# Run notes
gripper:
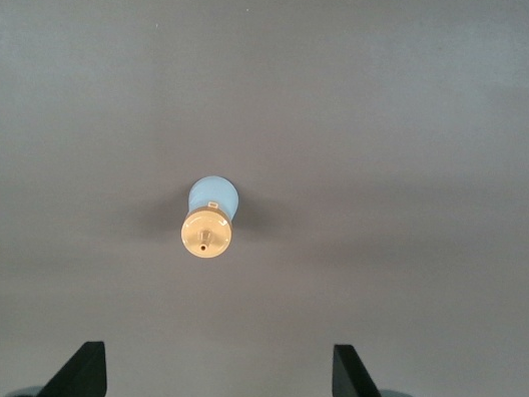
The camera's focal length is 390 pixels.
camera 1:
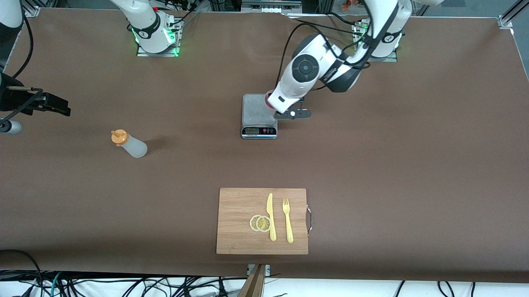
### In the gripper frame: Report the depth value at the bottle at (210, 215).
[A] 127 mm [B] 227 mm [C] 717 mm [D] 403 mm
D

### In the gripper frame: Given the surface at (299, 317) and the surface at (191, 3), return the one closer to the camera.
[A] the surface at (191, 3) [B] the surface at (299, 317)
A

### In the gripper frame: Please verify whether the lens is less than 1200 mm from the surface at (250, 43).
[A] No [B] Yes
B

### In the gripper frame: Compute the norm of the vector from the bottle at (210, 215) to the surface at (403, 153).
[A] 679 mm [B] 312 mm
B

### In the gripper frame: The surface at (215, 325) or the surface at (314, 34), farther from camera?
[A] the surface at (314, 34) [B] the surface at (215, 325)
B

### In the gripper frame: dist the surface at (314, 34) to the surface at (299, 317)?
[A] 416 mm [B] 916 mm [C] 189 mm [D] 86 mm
A

